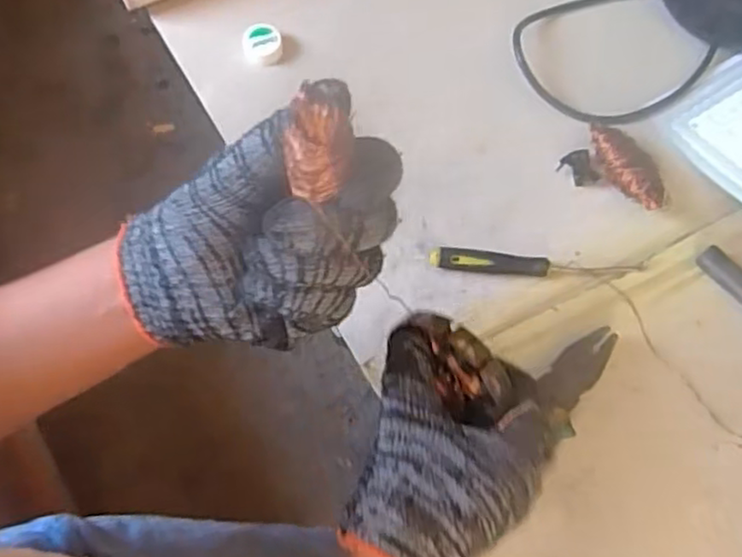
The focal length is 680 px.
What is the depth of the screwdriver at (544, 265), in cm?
50.7
